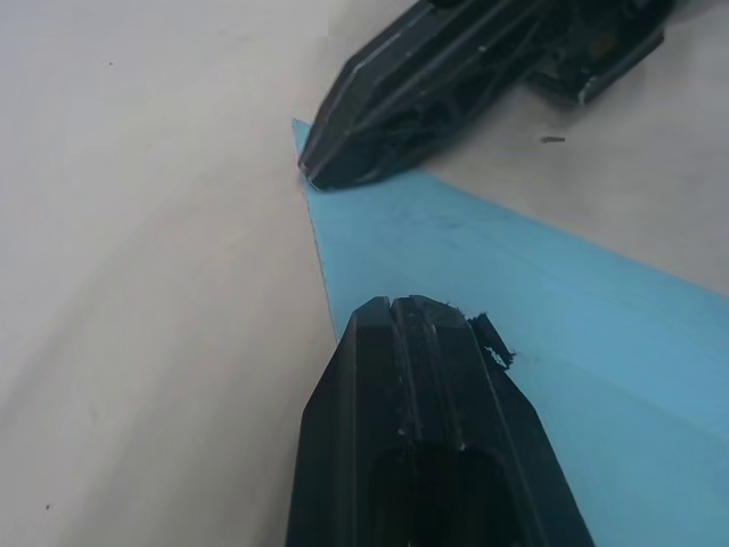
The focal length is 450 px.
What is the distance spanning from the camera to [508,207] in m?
0.110

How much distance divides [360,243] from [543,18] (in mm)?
61

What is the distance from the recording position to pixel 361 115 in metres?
0.099

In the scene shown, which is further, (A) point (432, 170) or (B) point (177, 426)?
(A) point (432, 170)

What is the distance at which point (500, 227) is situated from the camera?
108mm

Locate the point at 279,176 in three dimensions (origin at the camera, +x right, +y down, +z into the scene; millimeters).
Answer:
(-22, -25, 118)

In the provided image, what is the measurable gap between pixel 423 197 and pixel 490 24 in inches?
1.57

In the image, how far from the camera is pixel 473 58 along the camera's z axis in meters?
0.094

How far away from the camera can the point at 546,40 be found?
0.097m

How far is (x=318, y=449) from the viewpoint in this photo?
60 mm

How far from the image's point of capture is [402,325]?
0.074 metres

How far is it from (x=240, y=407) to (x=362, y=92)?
0.232 ft

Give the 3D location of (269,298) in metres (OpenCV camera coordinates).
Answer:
(-0.022, 0.006, 0.102)

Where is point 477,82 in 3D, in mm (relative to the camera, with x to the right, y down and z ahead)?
(25, -42, 99)

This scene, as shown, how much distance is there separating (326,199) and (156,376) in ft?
0.184

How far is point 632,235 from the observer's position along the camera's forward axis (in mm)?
107

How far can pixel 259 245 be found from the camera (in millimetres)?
108

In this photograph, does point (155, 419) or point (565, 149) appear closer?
point (155, 419)

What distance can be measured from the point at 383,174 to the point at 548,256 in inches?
1.75

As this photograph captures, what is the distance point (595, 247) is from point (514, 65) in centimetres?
4.5

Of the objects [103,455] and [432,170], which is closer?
[103,455]
